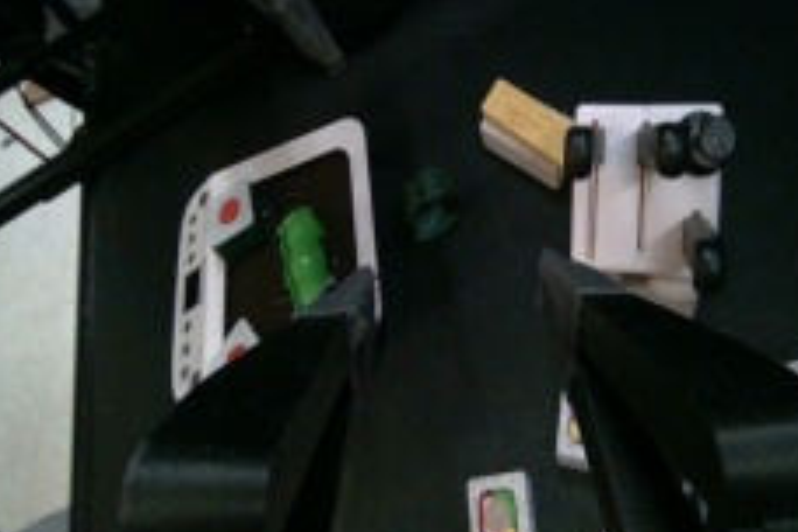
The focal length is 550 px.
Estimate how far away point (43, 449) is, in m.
1.280
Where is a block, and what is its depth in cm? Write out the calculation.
Position in the image: (502, 509)
Edges: (471, 522), (530, 514)
Span in the image = √((530 − 471)² + (522 − 514)²) = 60 px
Physical span ≈ 3.6 cm
Distance from the camera = focal length × physical span / span in the image = 550 × 3.6 / 60 = 33.0 cm
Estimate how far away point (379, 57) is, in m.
0.524
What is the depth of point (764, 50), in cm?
42.1
